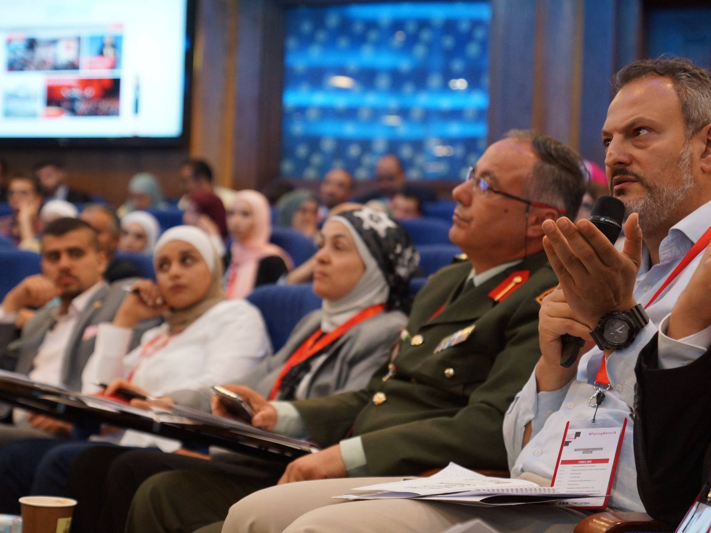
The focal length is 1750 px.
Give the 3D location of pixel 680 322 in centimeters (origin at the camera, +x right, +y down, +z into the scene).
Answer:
(45, 8, 244)

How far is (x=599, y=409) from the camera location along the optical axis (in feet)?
9.87

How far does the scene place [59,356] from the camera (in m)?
6.25

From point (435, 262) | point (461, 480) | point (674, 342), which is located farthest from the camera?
point (435, 262)

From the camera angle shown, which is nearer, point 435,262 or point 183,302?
point 183,302

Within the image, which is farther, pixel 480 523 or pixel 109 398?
pixel 109 398

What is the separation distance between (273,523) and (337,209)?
3223 mm

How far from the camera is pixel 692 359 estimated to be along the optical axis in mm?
2410

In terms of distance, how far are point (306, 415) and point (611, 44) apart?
26.6 ft

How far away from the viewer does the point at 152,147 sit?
48.3 feet

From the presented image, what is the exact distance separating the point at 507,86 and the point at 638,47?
39.3 inches

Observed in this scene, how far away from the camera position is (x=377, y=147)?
14587 mm

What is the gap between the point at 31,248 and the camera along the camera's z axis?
10148mm

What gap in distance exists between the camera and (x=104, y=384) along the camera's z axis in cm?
476

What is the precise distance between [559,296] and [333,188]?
9181 mm

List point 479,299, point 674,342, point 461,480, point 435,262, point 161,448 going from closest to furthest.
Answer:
point 674,342, point 461,480, point 479,299, point 161,448, point 435,262

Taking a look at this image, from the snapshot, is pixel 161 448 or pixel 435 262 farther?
pixel 435 262

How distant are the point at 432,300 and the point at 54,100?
1108cm

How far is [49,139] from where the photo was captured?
599 inches

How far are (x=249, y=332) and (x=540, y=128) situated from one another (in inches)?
283

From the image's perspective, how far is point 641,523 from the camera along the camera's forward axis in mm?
2478

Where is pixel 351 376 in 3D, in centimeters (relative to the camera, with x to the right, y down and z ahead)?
(-1, 29, 471)

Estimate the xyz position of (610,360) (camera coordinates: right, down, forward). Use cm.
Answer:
(39, 14, 269)
